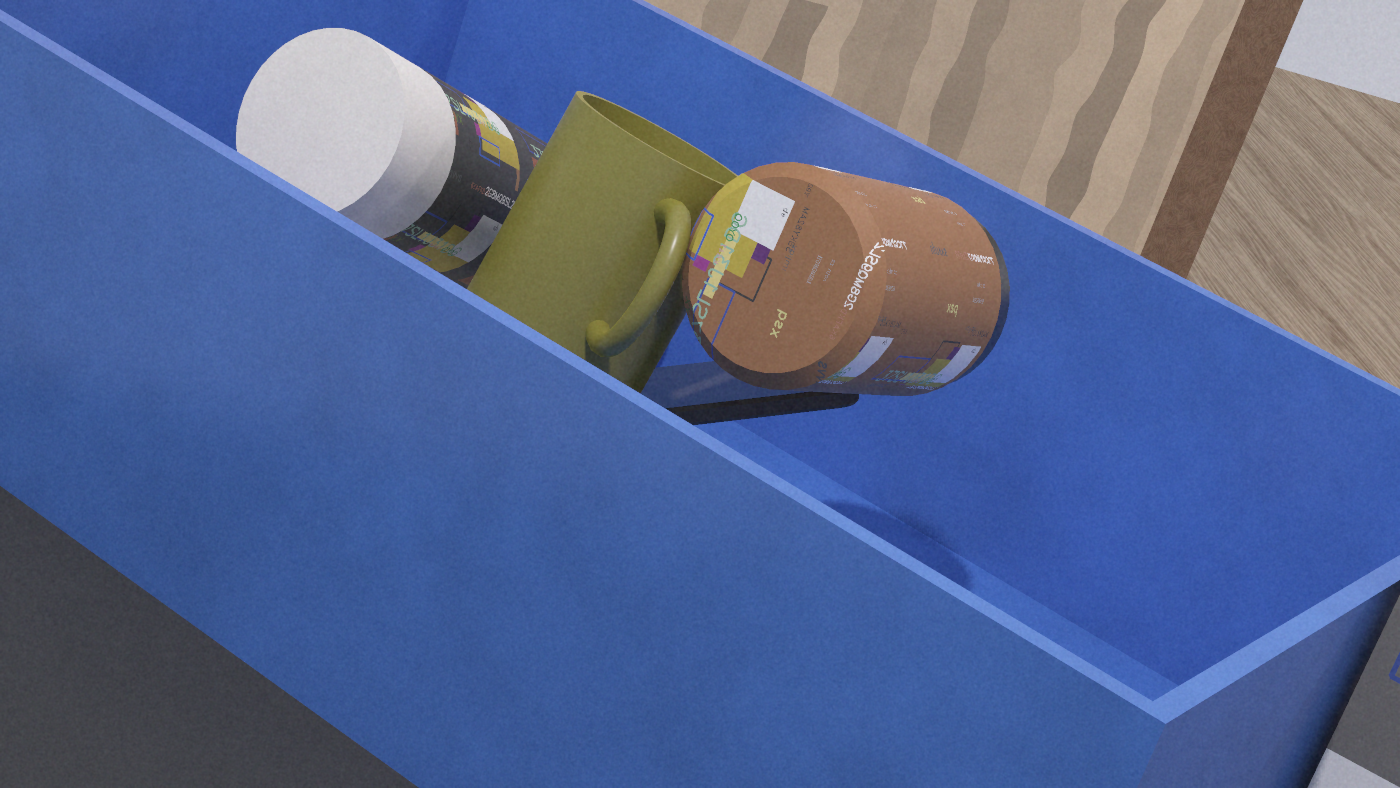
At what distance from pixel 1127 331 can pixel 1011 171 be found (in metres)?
0.516

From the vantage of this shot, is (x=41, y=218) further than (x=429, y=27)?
No

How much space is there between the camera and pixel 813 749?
0.828 meters

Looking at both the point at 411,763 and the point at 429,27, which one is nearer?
the point at 411,763

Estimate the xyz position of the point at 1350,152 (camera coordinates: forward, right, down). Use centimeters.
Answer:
(544.3, 133.7, -49.6)

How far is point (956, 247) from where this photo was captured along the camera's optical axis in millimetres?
1025

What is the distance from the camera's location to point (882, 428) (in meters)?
1.254

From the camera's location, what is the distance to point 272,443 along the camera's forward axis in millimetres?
937

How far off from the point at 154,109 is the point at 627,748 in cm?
28.9

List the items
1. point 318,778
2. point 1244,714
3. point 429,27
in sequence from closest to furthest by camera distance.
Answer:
1. point 1244,714
2. point 318,778
3. point 429,27

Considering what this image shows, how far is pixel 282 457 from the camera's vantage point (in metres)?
0.936

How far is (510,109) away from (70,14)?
0.915 ft

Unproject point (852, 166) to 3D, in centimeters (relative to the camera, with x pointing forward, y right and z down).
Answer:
(124.2, 7.1, -10.7)

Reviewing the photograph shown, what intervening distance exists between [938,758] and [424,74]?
1.261ft

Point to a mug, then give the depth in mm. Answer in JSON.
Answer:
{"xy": [603, 238], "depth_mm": 1018}

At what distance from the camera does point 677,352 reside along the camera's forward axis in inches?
51.73

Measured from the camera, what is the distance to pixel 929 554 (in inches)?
48.48

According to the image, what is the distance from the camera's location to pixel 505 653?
0.892 m
